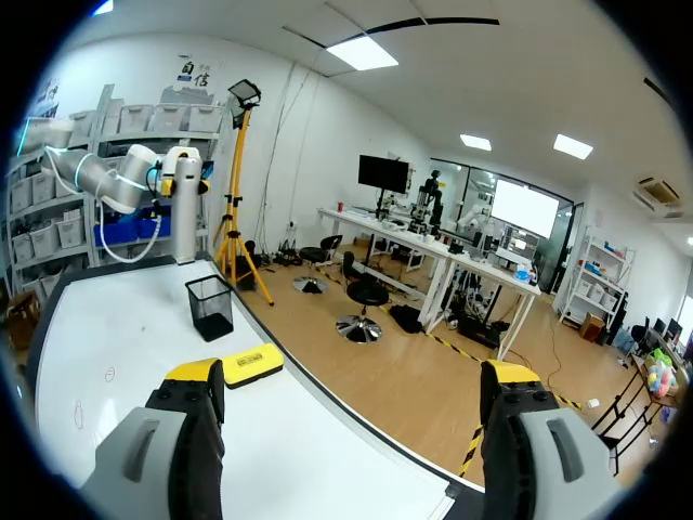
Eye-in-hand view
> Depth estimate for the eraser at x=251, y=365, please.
Around 0.313 m.
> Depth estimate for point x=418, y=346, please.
Around 1.734 m.
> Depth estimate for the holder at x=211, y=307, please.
Around 0.349 m.
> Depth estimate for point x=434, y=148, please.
Around 5.117 m.
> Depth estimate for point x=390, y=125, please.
Around 3.796 m.
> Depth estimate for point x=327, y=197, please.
Around 3.352 m.
